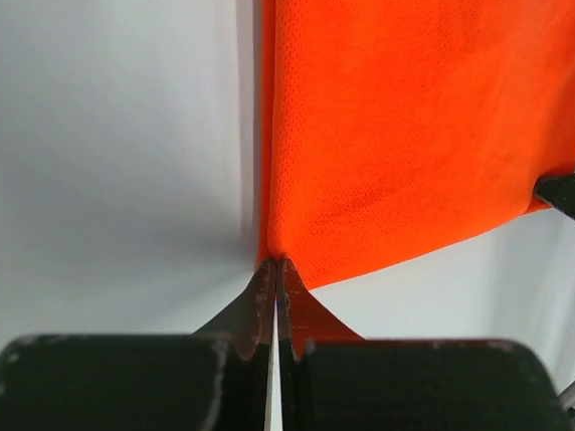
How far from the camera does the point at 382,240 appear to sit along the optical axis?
19.0 centimetres

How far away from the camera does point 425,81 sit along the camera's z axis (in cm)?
17.2

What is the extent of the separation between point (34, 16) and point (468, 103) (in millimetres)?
182

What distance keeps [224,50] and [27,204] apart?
0.231 ft

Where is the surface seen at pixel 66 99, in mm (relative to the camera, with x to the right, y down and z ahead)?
(-57, -30, 100)

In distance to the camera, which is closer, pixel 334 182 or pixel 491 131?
pixel 334 182

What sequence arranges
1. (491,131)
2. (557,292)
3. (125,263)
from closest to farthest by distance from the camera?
(125,263), (491,131), (557,292)

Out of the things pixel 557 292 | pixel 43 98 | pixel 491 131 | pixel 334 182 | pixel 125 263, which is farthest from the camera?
pixel 557 292

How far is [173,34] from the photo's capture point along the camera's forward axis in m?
0.109

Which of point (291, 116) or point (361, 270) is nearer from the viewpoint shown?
point (291, 116)

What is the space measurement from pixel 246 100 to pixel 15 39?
6.3cm

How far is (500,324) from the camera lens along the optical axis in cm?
29.9

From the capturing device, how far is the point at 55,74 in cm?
9.7

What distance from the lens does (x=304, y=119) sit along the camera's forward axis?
0.141m

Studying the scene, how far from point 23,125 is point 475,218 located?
0.739 feet

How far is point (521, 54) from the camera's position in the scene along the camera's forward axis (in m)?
0.204

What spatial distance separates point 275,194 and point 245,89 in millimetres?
39

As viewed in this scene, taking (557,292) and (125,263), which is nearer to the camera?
(125,263)

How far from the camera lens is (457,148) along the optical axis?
202 mm

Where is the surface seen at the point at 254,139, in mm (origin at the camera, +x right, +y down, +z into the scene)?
(-11, -26, 132)

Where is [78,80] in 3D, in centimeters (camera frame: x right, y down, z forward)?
(-5.4, -3.5, 10.0)

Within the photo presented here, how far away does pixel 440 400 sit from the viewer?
0.031 meters
